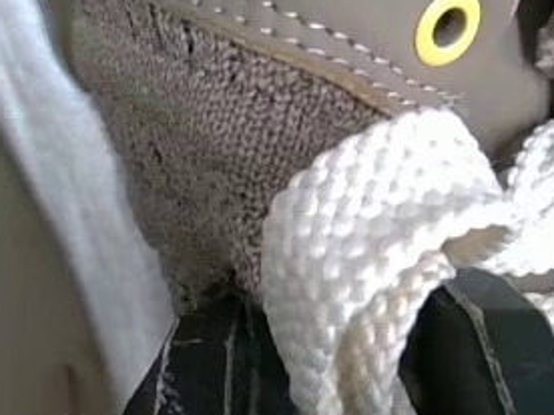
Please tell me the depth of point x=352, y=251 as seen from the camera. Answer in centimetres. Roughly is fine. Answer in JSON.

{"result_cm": 7}

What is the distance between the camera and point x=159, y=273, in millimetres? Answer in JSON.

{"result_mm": 108}

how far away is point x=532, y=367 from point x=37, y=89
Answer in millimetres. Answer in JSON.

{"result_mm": 85}

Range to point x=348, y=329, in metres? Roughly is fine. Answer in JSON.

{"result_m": 0.07}

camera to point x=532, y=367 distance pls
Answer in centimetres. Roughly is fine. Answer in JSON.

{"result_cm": 7}

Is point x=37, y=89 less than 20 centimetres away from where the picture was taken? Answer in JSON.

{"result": true}

